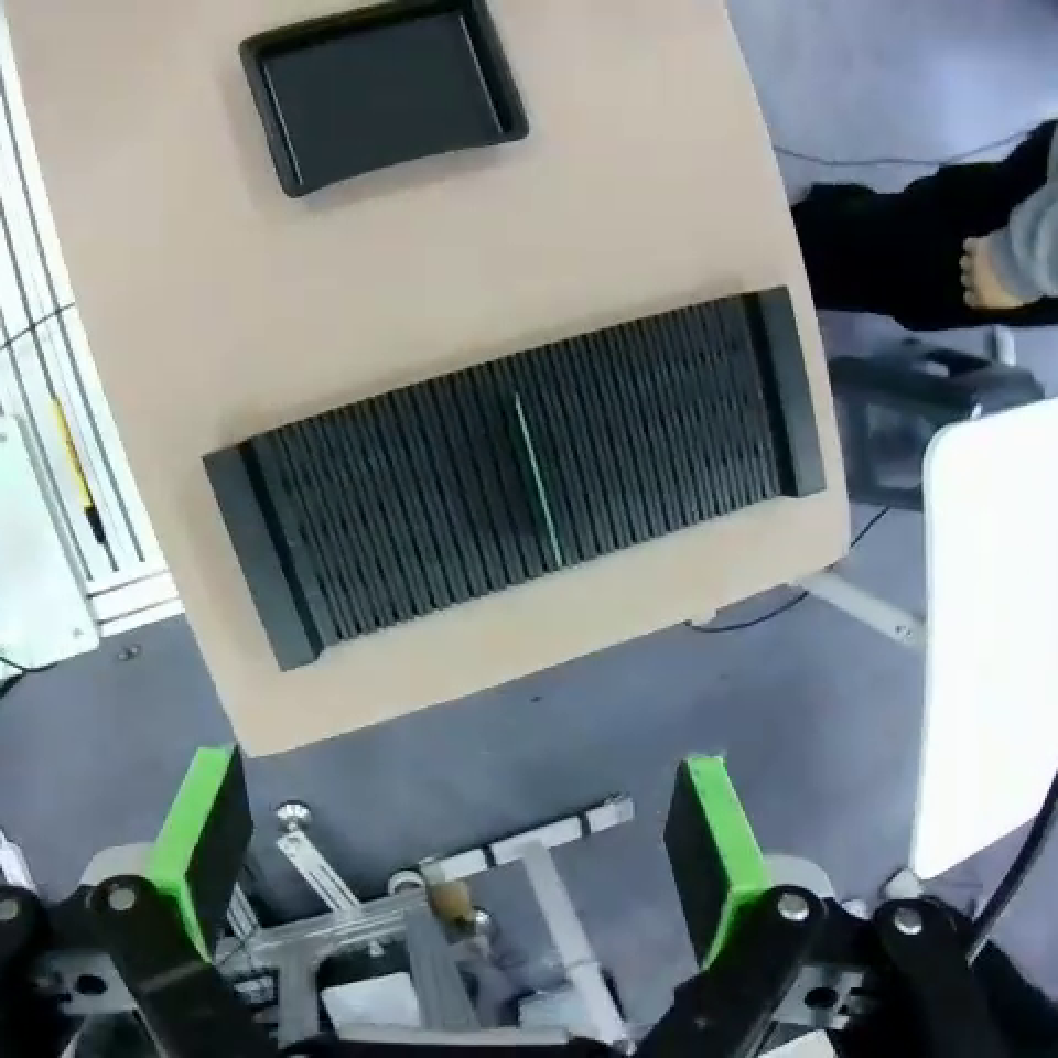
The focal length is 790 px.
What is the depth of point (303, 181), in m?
0.549
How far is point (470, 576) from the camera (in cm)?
62.7
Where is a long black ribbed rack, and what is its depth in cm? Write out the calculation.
Location: (404, 519)
Endpoints: (490, 362), (560, 568)
Size in pixels = sqrt((560 - 490)**2 + (568 - 362)**2) = 218 px
Actual size ~ 17.5 cm
Distance = focal length * actual size / size in pixels = 790 * 17.5 / 218 = 63.4 cm
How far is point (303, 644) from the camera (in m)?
0.594
